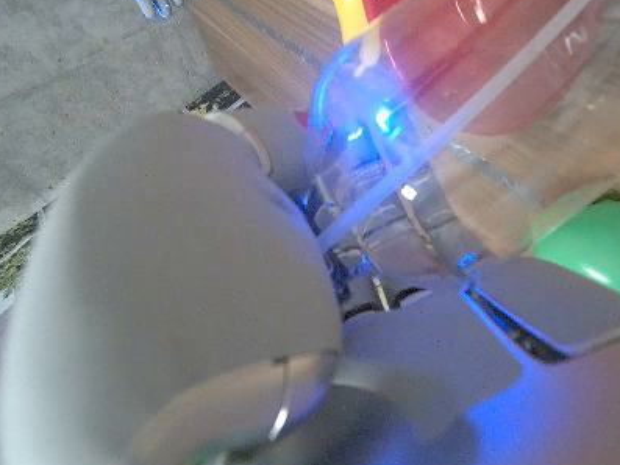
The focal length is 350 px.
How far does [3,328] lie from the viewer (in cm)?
71.0

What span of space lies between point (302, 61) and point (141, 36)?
50.3cm

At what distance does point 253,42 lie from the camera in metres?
0.63

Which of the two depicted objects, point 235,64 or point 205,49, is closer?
point 235,64

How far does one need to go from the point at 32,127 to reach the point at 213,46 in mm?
413

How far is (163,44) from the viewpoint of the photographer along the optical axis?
0.86 m

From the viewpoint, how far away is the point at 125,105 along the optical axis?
0.89 m

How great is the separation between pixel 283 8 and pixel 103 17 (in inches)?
19.83

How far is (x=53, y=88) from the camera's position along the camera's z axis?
31.45 inches

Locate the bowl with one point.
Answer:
(484, 33)

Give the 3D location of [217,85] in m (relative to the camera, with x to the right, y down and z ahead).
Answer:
(-0.240, -0.365, 0.973)

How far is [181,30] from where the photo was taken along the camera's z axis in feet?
2.83

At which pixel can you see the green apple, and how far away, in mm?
[605,244], 193 mm

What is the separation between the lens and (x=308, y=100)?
573mm

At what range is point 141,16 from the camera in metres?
0.81

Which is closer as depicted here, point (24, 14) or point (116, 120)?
point (24, 14)

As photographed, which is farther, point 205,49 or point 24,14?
point 205,49

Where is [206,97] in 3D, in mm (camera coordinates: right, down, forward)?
(-264, -328, 960)

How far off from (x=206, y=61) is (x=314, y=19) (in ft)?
1.96
